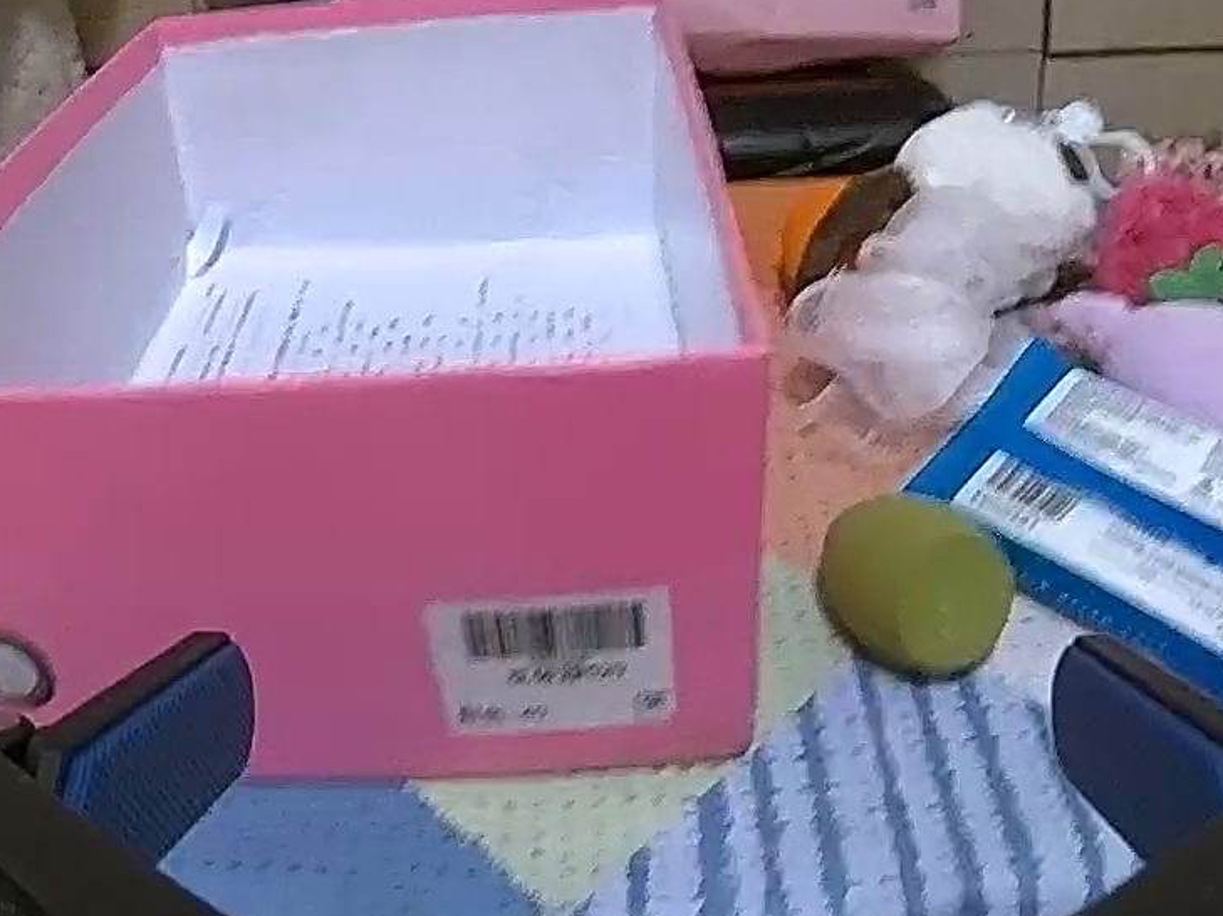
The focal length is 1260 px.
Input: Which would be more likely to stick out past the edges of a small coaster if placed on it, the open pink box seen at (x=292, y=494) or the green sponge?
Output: The open pink box.
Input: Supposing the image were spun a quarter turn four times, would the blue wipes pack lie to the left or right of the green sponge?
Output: Right.
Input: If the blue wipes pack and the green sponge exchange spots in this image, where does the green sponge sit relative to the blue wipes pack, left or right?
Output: Right.
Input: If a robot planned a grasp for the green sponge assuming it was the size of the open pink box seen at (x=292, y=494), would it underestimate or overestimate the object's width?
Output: Overestimate.
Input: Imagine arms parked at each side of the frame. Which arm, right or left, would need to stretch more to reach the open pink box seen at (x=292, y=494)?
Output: Right.
